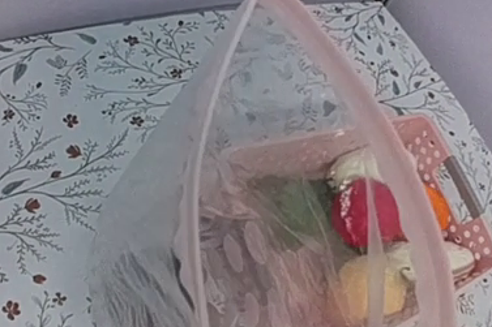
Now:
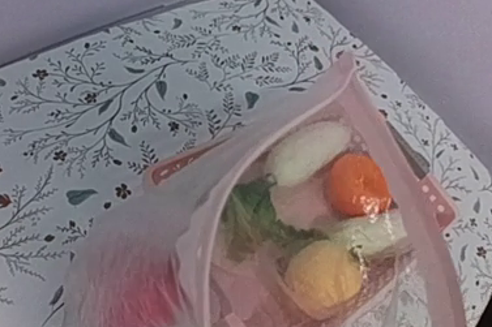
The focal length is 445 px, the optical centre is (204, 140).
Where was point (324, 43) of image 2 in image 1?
[404, 70]
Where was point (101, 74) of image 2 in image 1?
[189, 53]
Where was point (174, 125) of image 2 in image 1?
[251, 116]
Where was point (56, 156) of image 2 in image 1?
[133, 121]
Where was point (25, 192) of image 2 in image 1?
[96, 148]
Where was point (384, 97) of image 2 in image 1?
[451, 134]
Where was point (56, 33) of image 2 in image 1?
[153, 5]
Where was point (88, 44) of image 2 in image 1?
[181, 22]
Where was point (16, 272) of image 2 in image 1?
[72, 222]
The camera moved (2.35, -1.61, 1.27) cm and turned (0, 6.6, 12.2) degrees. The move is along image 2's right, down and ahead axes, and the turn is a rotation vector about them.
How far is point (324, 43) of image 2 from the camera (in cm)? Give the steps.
Same point in image 1: (404, 70)
Lens distortion: too large to triangulate
Depth by eye ~ 69.4 cm
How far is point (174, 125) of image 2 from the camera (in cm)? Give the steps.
Same point in image 1: (251, 116)
Lens distortion: small
Corrected for the turn = (251, 116) rotated by (0, -6.6, -12.2) degrees = (194, 112)
Disparity in x = 194 - 174 = 20 px
Pixels from centre = 194 - 204 = -10 px
Depth = (focal length * move right - pixels from centre * move ahead) / disparity = (445 * 2.35 - (-10) * 1.27) / 20 = (1045.75 - (-12.7)) / 20 = 1058.45 / 20 = 52.9 cm
